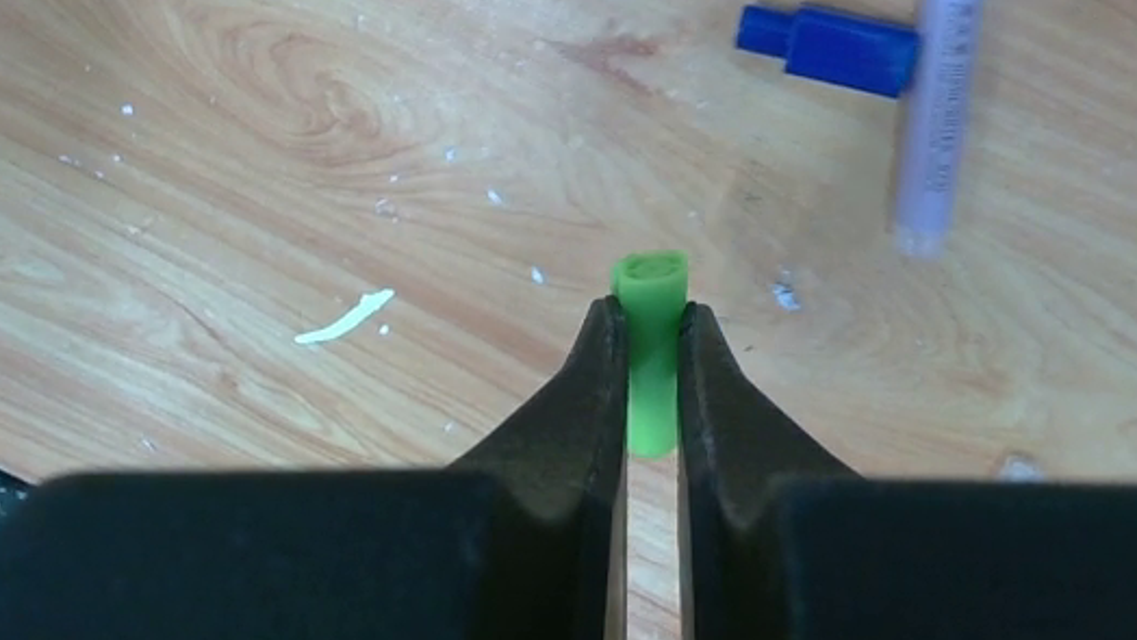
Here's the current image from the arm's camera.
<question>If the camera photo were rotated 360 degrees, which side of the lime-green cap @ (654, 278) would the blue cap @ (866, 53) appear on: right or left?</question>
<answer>right</answer>
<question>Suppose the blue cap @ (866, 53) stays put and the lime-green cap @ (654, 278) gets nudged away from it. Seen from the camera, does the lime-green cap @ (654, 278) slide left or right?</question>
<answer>left</answer>
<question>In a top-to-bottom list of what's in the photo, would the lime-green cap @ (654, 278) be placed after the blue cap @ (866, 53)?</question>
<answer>yes</answer>
